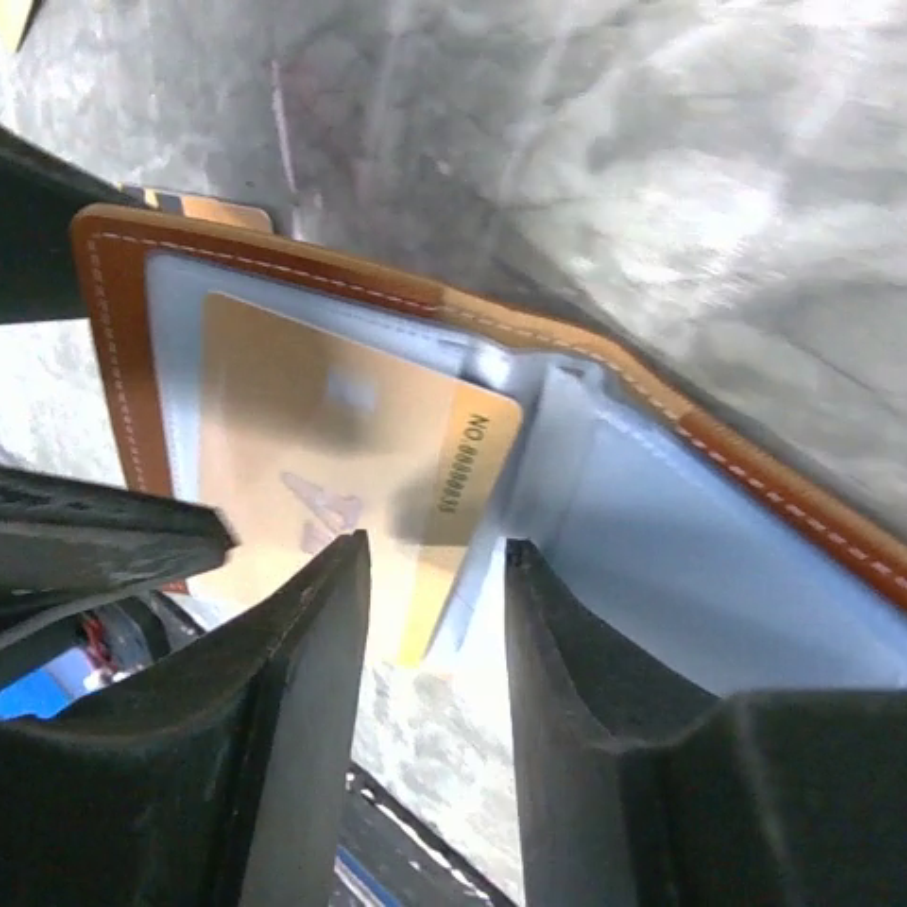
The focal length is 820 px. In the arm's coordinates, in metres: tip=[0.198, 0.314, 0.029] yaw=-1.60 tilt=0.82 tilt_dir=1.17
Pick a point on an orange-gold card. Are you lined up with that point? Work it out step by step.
Orange-gold card: at (352, 443)
Going straight down, the gripper lands at: (433, 552)
Offset right in the picture ~ -0.008 m
Offset up in the picture ~ 0.025 m
Picture right, in the arm's axes = (cos(yaw), sin(yaw)) = (cos(-1.60), sin(-1.60)) = (-0.029, -1.000)
Picture up, in the arm's axes = (-sin(yaw), cos(yaw)) = (1.000, -0.029)
Move = offset right * picture right + offset up * picture up = -0.008 * (-0.029, -1.000) + 0.025 * (1.000, -0.029) = (0.025, 0.007) m
New position = tip + move = (0.198, 0.314) + (0.025, 0.007) = (0.223, 0.321) m
Length of the move = sqrt(0.025**2 + 0.007**2) = 0.026 m
Lined up (within 0.02 m)? 0.026 >= 0.02, so no
